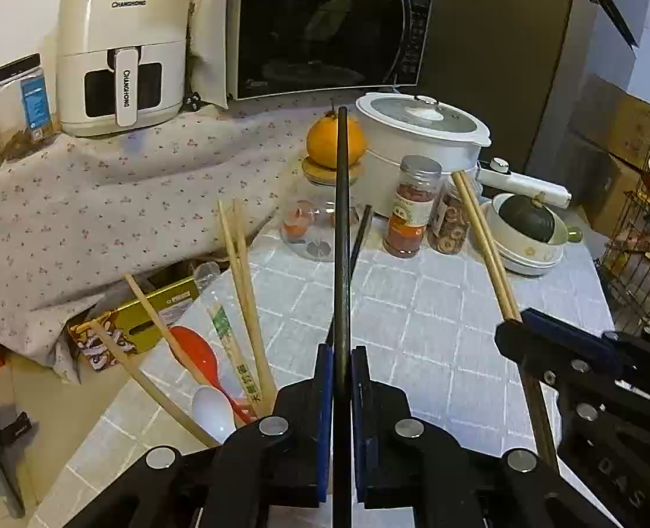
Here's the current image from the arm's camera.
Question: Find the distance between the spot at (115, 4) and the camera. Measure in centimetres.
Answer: Depth: 35.9 cm.

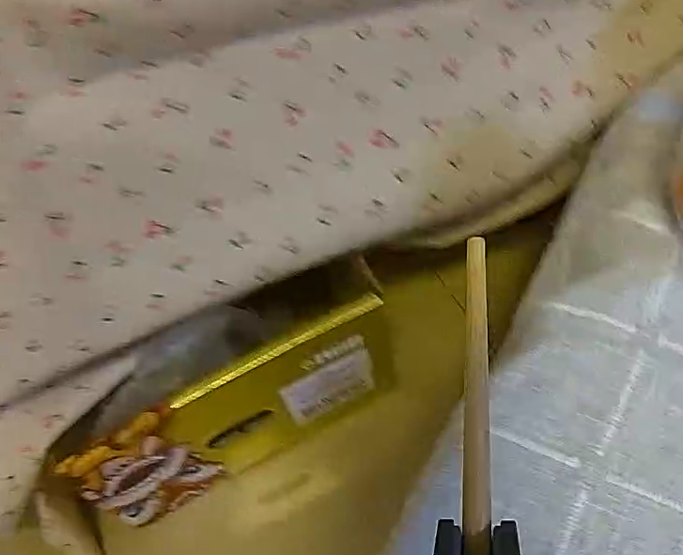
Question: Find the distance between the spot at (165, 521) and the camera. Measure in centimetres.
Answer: Depth: 46.9 cm.

